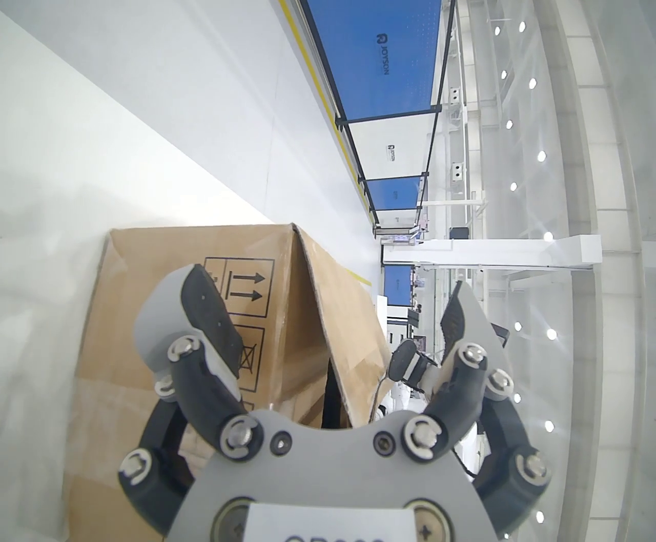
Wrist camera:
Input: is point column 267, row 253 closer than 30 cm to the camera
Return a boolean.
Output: true
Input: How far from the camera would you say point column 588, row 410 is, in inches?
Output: 197
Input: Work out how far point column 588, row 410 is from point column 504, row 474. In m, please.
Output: 8.18
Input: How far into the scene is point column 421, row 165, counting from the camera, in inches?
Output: 137
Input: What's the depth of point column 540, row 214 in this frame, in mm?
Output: 5680
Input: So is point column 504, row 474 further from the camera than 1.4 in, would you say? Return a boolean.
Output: true
